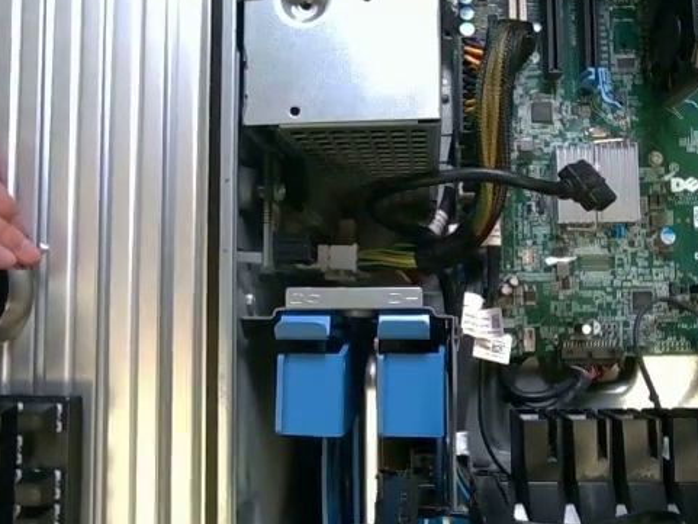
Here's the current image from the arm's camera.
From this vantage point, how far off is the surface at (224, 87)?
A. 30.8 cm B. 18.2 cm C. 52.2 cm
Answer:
B
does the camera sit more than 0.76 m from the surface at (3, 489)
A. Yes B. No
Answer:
B
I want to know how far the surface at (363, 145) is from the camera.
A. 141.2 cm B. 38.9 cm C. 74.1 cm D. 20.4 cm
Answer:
D
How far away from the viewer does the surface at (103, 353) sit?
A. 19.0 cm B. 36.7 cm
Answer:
B
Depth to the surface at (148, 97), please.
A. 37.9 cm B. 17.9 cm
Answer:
A
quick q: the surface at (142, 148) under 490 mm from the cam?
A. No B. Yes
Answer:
B
